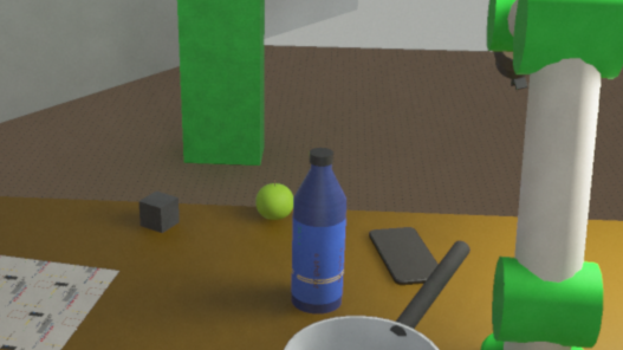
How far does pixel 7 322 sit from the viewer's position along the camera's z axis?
114.6cm

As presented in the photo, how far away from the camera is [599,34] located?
956mm

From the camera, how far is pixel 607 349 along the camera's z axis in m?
1.13

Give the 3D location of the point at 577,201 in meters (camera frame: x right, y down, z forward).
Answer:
(0.287, 0.029, 0.987)

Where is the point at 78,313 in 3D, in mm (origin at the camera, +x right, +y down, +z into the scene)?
(-307, 183, 1168)

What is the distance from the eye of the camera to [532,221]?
1.00m

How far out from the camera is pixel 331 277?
1168 millimetres

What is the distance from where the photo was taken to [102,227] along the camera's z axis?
138.6cm

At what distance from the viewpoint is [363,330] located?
1.02 m

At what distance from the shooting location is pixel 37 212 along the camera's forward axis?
142.7cm

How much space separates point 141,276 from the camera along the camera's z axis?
126.0cm

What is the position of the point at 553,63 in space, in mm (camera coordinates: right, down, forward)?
(257, -118, 977)
